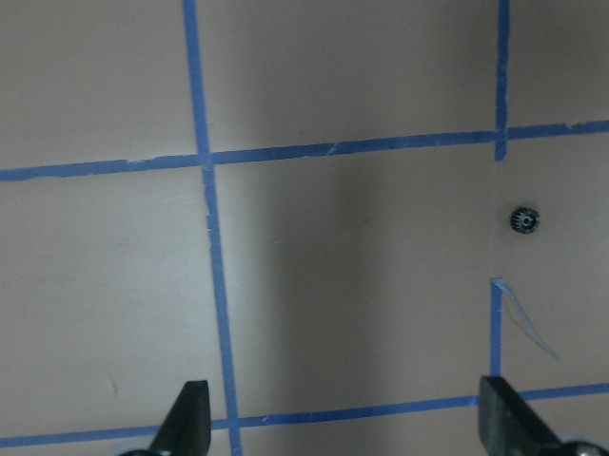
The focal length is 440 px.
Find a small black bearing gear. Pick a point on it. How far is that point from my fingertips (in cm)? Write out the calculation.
Where the fingertips would meet: at (341, 387), depth ≈ 16.0 cm
Small black bearing gear: at (525, 218), depth ≈ 37.3 cm
Ahead = object depth − fingertip depth = 37.3 − 16.0 = 21.3 cm
Right of the fingertips ≈ 17.2 cm
Down from the fingertips ≈ -6.7 cm
Straight-line distance = √(ahead² + right² + down²) = √(21.3² + 17.2² + (-6.7)²) = 28.2 cm
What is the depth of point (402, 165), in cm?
36.6
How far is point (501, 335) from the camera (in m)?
0.397
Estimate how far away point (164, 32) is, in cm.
34.2
